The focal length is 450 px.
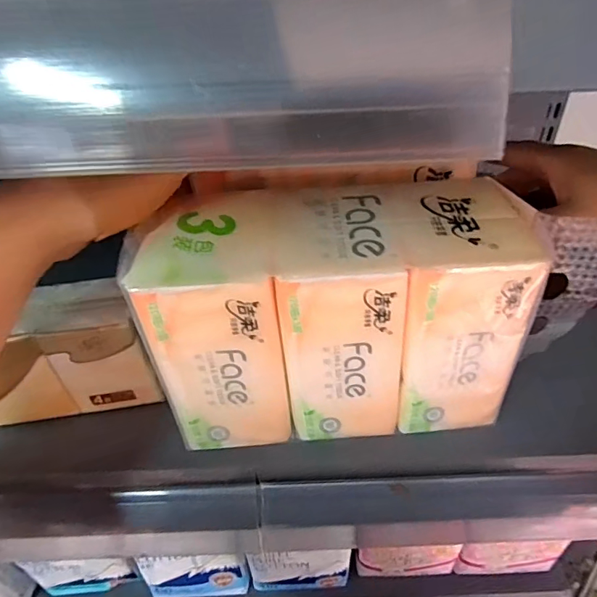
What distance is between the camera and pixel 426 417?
0.898ft

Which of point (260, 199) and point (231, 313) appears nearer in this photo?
point (231, 313)

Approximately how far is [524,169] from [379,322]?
15.4cm

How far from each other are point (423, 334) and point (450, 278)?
35 mm

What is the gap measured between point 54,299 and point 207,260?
0.14 m

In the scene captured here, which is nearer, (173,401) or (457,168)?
(173,401)

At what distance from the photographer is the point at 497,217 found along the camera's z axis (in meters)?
0.24

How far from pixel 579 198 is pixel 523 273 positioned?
3.36 inches

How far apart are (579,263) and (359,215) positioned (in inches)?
5.19

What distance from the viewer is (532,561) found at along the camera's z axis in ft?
1.40

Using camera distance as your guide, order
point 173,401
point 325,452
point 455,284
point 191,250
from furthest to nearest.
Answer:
point 325,452 → point 173,401 → point 191,250 → point 455,284

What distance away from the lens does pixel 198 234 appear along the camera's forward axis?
23.9cm

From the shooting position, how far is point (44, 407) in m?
0.31

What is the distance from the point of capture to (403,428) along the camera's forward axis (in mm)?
284

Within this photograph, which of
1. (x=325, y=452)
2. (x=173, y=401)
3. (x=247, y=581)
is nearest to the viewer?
(x=173, y=401)

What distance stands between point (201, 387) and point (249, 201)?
0.11 metres

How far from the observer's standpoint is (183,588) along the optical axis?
0.46 meters

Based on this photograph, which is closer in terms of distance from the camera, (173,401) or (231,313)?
(231,313)

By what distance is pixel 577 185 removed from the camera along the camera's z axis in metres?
0.25

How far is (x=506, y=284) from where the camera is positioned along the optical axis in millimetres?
212

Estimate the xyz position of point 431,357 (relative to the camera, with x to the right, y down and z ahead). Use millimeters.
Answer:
(73, 32, 240)

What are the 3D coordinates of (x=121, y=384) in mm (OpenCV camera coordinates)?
(-116, 57, 310)

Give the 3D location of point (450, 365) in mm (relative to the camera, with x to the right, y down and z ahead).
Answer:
(85, 37, 245)
